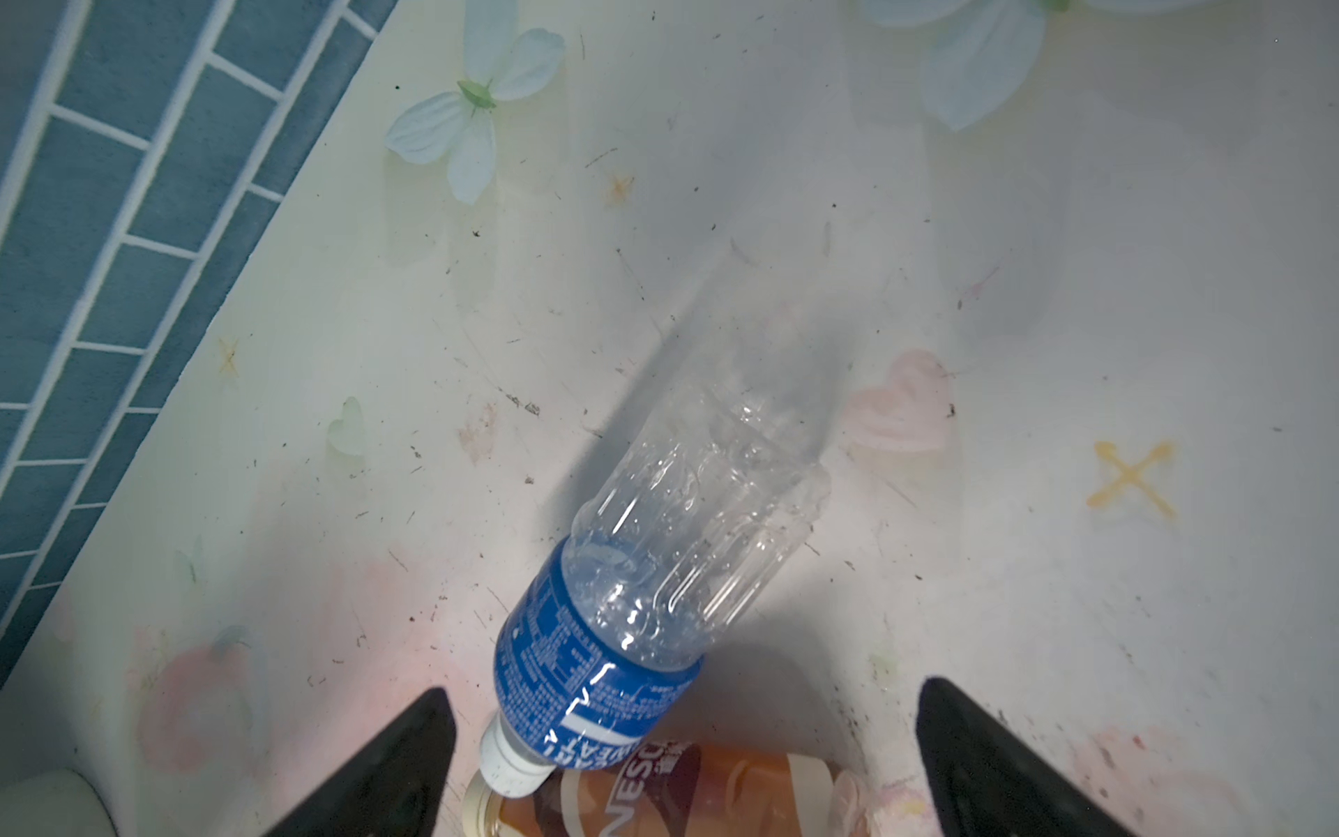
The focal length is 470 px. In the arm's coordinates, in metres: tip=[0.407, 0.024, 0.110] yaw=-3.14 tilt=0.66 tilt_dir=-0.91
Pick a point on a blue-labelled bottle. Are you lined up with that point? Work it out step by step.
Blue-labelled bottle: pixel (569, 702)
Spot straight below the gripper: (783, 586)
Offset right in the picture ≈ -0.052 m
Offset up in the picture ≈ -0.024 m
Picture right, in the arm's axes = (cos(yaw), sin(yaw)) = (cos(-3.14), sin(-3.14)) = (-1.000, -0.002)
Picture up, in the arm's axes = (-sin(yaw), cos(yaw)) = (0.002, -1.000)
Move = offset right × picture right + offset up × picture up = -0.052 × (-1.000, -0.002) + (-0.024) × (0.002, -1.000) = (0.052, 0.024) m
Target = tip + move = (0.407, 0.024) + (0.052, 0.024) = (0.459, 0.048) m
Distance to move = √(0.052² + 0.024²) = 0.057 m
Lined up (within 0.02 m)? 0.057 ≥ 0.02, so no
